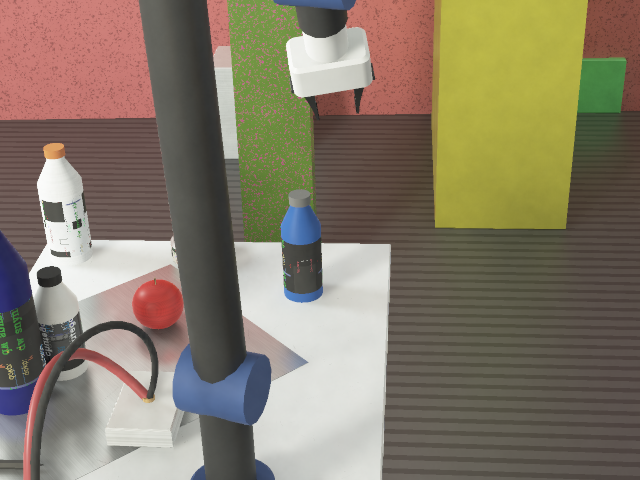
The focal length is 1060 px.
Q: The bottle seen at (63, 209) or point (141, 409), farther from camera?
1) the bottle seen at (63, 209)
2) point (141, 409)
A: 1
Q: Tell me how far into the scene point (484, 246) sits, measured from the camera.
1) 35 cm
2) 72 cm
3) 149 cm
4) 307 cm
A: 4
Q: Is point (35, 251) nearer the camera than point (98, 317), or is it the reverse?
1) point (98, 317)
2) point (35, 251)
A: 1
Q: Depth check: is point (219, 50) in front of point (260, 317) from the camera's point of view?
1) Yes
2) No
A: 2
